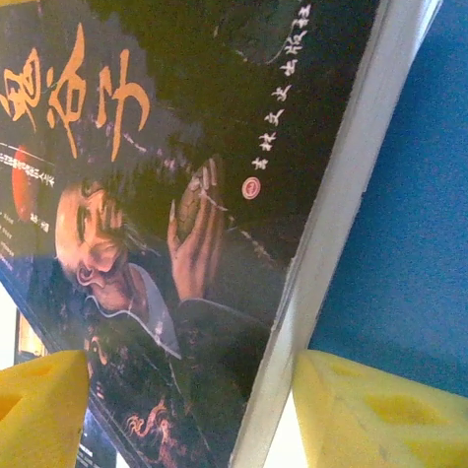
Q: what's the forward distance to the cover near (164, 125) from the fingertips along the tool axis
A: 1.5 in
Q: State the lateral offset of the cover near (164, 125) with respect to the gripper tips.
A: 0.3 in left
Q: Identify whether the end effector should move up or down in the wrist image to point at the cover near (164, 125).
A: Up
